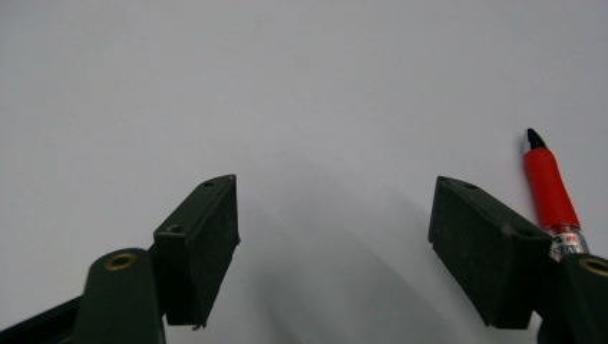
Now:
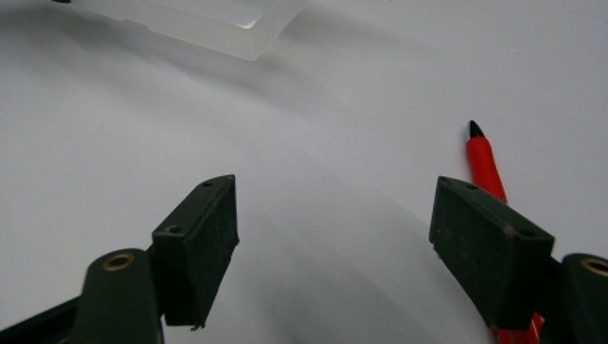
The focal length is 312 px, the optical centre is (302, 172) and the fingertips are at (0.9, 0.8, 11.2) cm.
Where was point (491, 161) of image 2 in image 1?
[555, 175]
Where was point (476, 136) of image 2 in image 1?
[537, 147]
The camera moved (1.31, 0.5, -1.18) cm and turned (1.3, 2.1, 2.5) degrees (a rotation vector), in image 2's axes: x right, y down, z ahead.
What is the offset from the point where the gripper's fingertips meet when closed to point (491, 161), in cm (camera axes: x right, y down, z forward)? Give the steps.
In image 1: (555, 175)
Lens distortion: small
Without the rotation = (555, 175) rotated by (-1.3, -2.1, -2.5) degrees = (537, 171)
Shift in x = 537 - 491 = 46 px
Pixels from centre = 537 - 302 = 235 px
Depth = (focal length × move right - pixels from centre × move ahead) / shift = (312 × 1.31 - 235 × (-1.18)) / 46 = (408.72 - (-277.3)) / 46 = 686.02 / 46 = 14.9 cm
Right of the camera = (x - centre x) × depth / focal length = (491 - 302) × 14.9 / 312 = 9.0 cm
Down from the camera = (y - centre y) × depth / focal length = (161 - 172) × 14.9 / 312 = -0.5 cm
From the fingertips = (right, down, depth) - fingertips = (9.0, -0.5, 14.9) - (0.9, 0.8, 11.2) = (8.1, -1.3, 3.7) cm
Between the fingers? no
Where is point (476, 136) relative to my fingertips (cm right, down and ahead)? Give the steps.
In image 1: (537, 147)
Lens distortion: small
Without the rotation = (537, 147) rotated by (-1.3, -2.1, -2.5) degrees = (518, 145)
Shift in x = 518 - 476 = 42 px
Pixels from centre = 518 - 302 = 216 px
Depth = (focal length × move right - pixels from centre × move ahead) / shift = (312 × 1.31 - 216 × (-1.18)) / 42 = (408.72 - (-254.88)) / 42 = 663.6 / 42 = 15.8 cm
Right of the camera = (x - centre x) × depth / focal length = (476 - 302) × 15.8 / 312 = 8.8 cm
Down from the camera = (y - centre y) × depth / focal length = (136 - 172) × 15.8 / 312 = -1.8 cm
From the fingertips = (right, down, depth) - fingertips = (8.8, -1.8, 15.8) - (0.9, 0.8, 11.2) = (7.9, -2.6, 4.6) cm
Between the fingers? no
